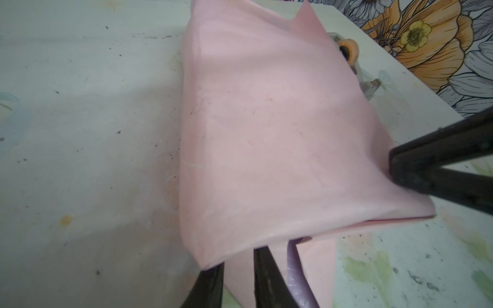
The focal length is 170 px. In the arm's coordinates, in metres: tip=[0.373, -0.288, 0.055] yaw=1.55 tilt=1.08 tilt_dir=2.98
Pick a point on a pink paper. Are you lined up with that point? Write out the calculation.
Pink paper: pixel (286, 142)
Spot straight below the gripper: (224, 255)
Gap right in the image: about 0.013 m
Gap up in the image: about 0.038 m
Image right, in the arm's axes = (cos(yaw), sin(yaw)) = (cos(1.55), sin(1.55)) = (0.021, 1.000)
Image up, in the arm's axes = (-sin(yaw), cos(yaw)) = (-1.000, 0.021)
Move = gap right * image right + gap up * image up = 0.013 * (0.021, 1.000) + 0.038 * (-1.000, 0.021) = (-0.038, 0.014) m
Goal = tip + move = (0.373, -0.288) + (-0.038, 0.014) = (0.335, -0.274) m
Distance to move = sqrt((-0.038)^2 + 0.014^2) = 0.040 m
Lined up (within 0.02 m)? 0.040 >= 0.02, so no
